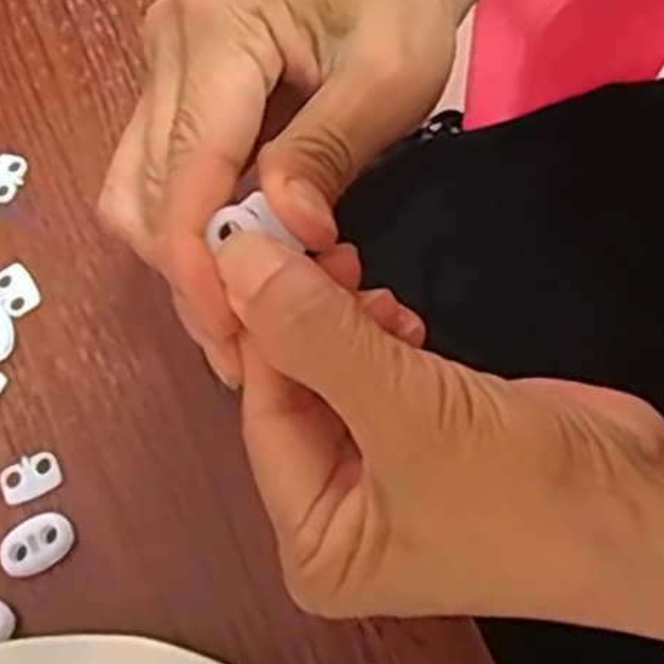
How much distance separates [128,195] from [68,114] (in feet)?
0.397

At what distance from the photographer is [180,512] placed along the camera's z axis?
0.964 feet

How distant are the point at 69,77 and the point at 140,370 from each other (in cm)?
12.6

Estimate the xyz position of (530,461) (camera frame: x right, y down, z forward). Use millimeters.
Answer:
(40, 26, 193)

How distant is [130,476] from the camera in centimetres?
30.0

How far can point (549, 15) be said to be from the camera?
0.391m

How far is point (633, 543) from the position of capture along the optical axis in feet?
0.641

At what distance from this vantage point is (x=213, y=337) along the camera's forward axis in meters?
0.225

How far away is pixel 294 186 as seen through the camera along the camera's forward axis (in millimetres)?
221

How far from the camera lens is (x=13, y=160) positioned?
0.344m

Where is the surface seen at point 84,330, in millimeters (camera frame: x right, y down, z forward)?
(-84, -1, 320)

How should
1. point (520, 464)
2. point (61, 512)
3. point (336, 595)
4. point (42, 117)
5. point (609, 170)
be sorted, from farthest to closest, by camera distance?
1. point (609, 170)
2. point (42, 117)
3. point (61, 512)
4. point (336, 595)
5. point (520, 464)

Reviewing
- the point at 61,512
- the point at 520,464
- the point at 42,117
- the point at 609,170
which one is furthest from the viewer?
the point at 609,170

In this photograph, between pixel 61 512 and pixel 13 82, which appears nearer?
pixel 61 512

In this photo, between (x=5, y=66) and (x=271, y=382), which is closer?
(x=271, y=382)

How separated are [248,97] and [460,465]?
101mm

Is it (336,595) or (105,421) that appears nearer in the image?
(336,595)

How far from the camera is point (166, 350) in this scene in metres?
0.313

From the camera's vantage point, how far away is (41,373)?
0.315 meters

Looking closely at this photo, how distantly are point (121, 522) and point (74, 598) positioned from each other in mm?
26

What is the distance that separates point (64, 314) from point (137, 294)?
0.027 metres

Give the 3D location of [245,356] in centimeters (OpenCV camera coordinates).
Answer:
(-2.0, 0.6, 22.5)

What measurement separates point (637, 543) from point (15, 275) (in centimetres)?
22.5
